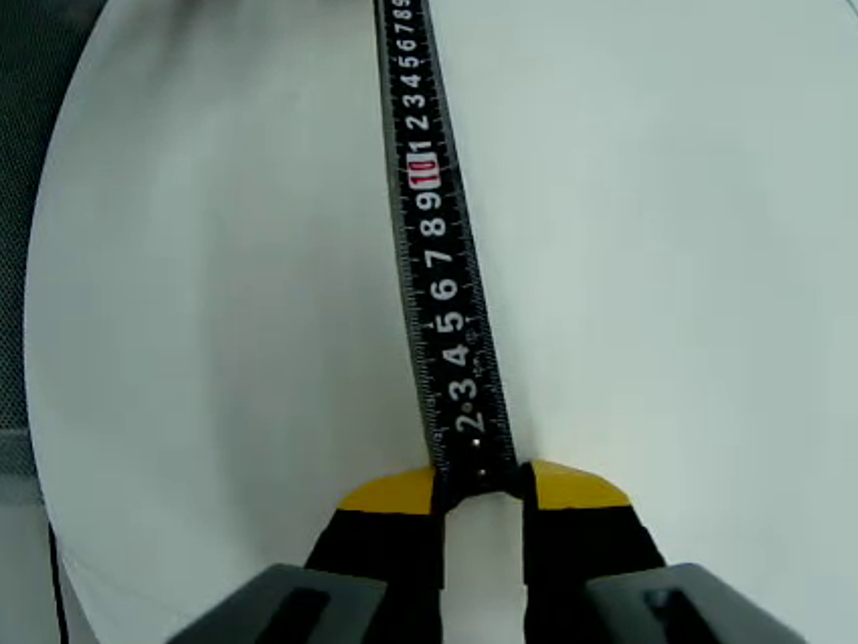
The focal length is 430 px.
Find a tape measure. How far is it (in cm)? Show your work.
Pixel: (452, 347)
Endpoints: (395, 237), (469, 223)
Apparent size = sqrt((469 - 395)^2 + (237 - 223)^2) = 75 px
True size ≈ 2.2 cm
Distance = focal length * true size / apparent size = 430 * 2.2 / 75 = 12.6 cm
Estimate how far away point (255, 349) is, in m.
0.134
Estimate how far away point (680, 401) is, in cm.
12.7
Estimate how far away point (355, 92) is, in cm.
15.6
